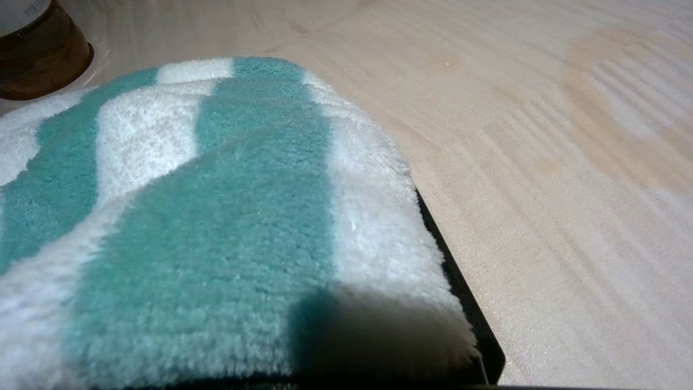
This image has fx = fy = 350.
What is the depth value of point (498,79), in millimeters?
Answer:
roughly 197 millimeters
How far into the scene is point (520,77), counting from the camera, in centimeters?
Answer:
roughly 19.6 centimeters
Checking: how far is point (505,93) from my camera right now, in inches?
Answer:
roughly 7.5 inches
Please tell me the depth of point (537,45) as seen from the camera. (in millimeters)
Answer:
roughly 209 millimeters
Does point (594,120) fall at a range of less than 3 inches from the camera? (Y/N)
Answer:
N
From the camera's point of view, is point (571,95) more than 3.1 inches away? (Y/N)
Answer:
Y
